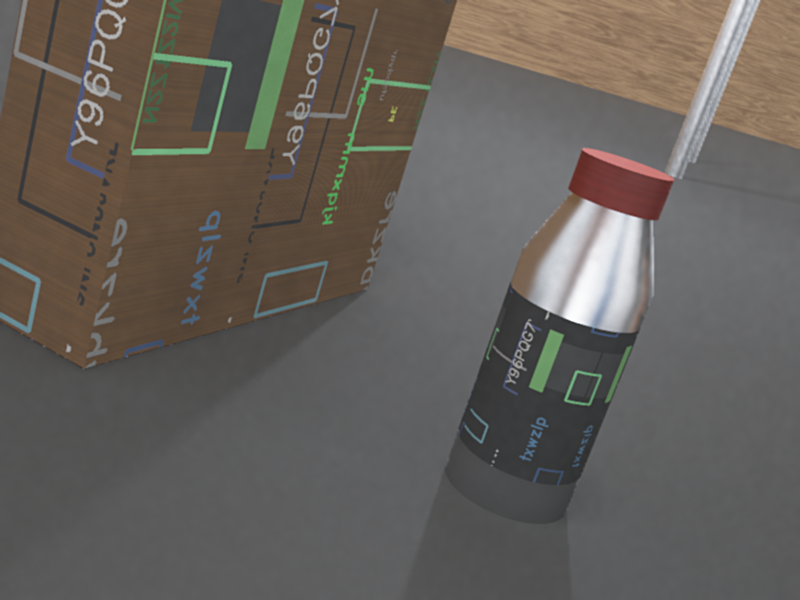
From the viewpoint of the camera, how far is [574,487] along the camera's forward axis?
331mm

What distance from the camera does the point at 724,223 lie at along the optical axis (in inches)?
46.37

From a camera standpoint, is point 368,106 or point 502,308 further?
point 368,106

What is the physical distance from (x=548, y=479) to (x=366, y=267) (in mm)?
202

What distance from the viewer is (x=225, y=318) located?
0.396 meters

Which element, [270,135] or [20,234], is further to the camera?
[270,135]

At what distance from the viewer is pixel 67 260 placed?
0.326 metres

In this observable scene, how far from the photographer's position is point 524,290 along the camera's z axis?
0.311 metres

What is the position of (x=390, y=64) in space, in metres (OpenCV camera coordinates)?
(-0.004, -0.103, 0.432)

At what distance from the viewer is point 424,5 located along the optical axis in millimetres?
437

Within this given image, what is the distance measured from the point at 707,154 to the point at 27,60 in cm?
205.0

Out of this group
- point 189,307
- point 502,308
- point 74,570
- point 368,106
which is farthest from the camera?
point 368,106

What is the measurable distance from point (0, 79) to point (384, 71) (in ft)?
1.336

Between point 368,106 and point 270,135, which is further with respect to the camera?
point 368,106

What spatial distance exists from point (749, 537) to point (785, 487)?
0.228 ft

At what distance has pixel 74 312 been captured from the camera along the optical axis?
0.328m

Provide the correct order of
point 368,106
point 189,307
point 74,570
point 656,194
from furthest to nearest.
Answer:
point 368,106
point 189,307
point 656,194
point 74,570

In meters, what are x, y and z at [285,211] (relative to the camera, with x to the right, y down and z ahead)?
(-0.047, -0.036, 0.403)

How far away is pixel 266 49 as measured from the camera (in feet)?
1.140

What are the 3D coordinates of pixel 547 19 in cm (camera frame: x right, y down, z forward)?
(51.6, -98.1, 345.7)

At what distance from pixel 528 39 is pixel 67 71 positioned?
3.300 meters

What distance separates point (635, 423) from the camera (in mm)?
442

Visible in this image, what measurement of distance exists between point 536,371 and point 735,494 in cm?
14.2
